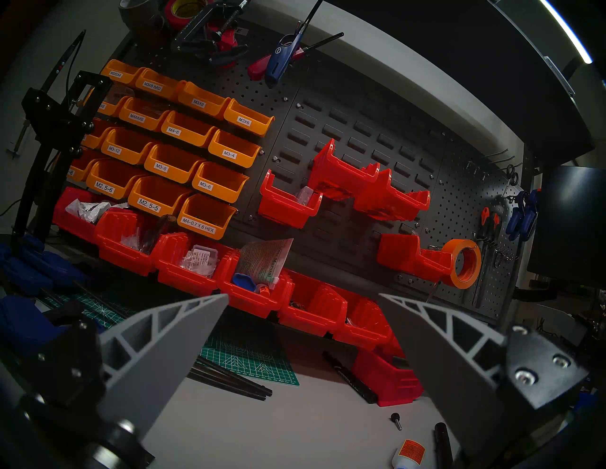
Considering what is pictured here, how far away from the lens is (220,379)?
285mm

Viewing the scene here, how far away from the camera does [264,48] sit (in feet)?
1.746

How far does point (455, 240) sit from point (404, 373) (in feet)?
1.068

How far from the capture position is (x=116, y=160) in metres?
0.412

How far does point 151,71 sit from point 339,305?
61.9cm

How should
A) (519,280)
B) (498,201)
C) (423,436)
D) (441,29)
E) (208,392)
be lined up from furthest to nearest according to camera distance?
(519,280)
(498,201)
(441,29)
(423,436)
(208,392)

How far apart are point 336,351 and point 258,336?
207mm

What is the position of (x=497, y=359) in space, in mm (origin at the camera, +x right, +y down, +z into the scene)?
(56, 36, 55)

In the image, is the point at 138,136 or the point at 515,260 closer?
the point at 138,136

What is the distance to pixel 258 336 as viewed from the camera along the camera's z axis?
1.593ft

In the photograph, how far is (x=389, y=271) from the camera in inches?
23.81

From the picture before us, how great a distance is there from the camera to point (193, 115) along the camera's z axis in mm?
469

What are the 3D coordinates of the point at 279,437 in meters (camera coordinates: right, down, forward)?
(-0.025, 0.227, 0.227)

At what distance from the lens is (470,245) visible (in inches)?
19.93

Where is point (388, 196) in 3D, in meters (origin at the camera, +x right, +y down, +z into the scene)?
(0.165, -0.073, 0.430)

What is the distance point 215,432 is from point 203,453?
0.032m

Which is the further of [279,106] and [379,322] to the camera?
[279,106]

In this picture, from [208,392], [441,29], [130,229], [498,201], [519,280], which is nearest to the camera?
[208,392]

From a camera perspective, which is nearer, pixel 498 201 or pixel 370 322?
pixel 370 322

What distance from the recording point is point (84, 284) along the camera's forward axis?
310mm

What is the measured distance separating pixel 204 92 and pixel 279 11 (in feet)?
1.618

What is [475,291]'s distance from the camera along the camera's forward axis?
0.667 m

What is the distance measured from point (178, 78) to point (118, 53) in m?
0.200
